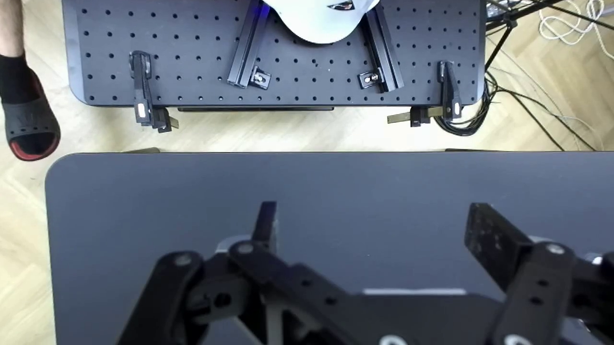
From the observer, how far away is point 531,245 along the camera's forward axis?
0.12 meters

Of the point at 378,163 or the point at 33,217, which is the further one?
the point at 33,217

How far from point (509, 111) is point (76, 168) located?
161.8 centimetres

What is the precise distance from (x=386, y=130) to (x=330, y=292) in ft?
4.32

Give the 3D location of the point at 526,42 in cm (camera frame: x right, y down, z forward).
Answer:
(94.0, -57.0, 152.4)

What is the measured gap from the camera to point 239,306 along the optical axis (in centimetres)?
11.6

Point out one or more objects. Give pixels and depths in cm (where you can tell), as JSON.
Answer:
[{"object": "perforated bench", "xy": [297, 72], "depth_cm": 65.6}, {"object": "cup", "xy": [230, 243]}]

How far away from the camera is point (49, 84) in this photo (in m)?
1.08

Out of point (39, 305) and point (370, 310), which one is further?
point (39, 305)

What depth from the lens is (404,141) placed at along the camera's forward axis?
4.524 ft

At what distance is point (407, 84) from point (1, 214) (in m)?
1.21

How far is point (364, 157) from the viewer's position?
1.316ft

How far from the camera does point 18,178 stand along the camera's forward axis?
1.06 metres

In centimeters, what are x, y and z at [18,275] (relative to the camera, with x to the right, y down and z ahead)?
(-88.9, 31.2, 108.1)

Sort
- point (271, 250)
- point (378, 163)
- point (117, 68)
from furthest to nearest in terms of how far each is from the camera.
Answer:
1. point (117, 68)
2. point (378, 163)
3. point (271, 250)

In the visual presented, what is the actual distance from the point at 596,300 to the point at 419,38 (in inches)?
26.80

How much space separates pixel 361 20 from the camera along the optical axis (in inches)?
26.62

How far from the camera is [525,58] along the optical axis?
1530 millimetres
